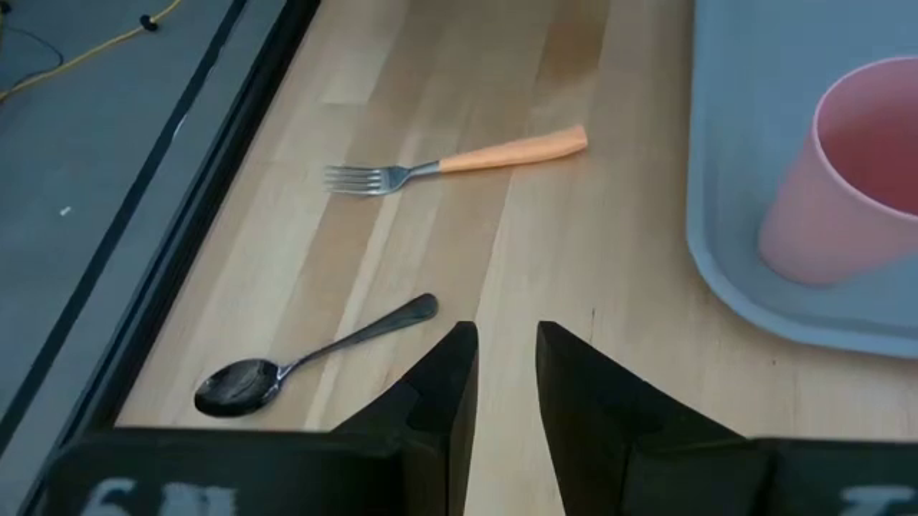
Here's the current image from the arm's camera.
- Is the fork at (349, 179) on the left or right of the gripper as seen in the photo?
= left
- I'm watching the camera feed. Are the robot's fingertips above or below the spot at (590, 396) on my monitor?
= Above.
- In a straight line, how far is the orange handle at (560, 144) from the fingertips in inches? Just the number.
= 10.4
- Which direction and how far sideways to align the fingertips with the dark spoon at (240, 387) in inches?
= left by 6.3
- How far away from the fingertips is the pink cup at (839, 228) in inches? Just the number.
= 7.5
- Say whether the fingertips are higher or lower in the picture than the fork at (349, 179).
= Lower.
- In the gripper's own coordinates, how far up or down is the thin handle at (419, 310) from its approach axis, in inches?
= down by 3.4
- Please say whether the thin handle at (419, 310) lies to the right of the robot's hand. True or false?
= False.
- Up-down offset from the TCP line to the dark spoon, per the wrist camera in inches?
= down by 5.0
